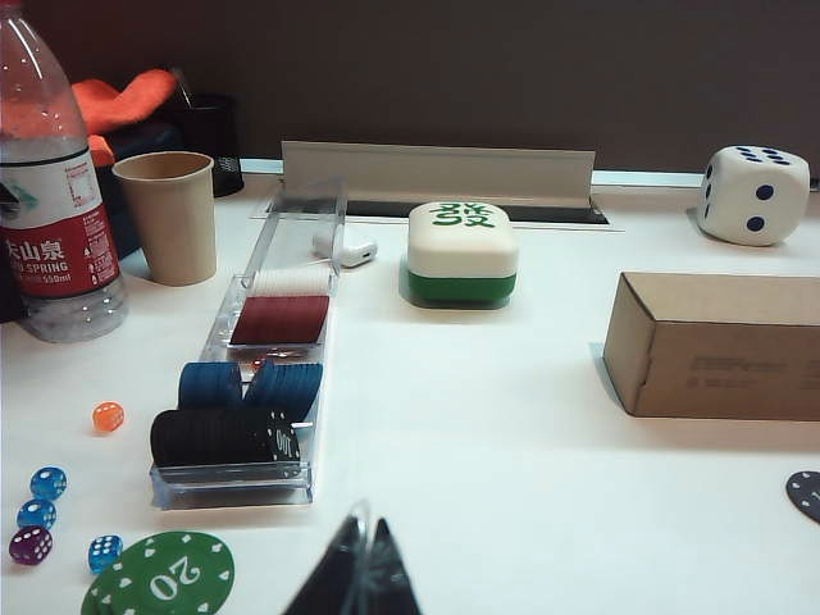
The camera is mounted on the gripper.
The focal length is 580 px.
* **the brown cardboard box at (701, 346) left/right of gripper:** Right.
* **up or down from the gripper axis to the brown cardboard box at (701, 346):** Down.
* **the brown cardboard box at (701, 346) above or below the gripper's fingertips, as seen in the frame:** Above.
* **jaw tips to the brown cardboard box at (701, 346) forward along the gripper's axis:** 21.6 cm.
